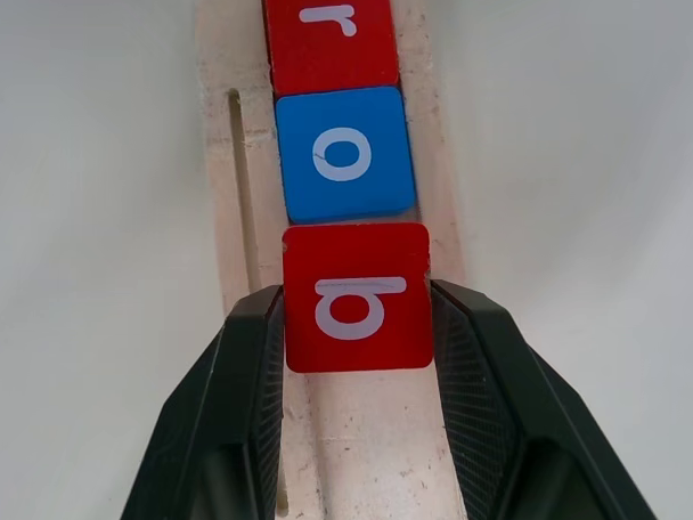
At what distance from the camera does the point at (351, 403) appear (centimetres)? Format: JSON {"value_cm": 11.0}
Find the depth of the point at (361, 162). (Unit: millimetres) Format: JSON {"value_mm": 108}
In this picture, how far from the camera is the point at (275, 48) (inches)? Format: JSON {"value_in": 4.2}
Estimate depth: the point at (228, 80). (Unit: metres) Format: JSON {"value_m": 0.116}
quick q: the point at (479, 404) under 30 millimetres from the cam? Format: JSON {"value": false}
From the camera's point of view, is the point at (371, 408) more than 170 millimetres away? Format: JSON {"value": false}
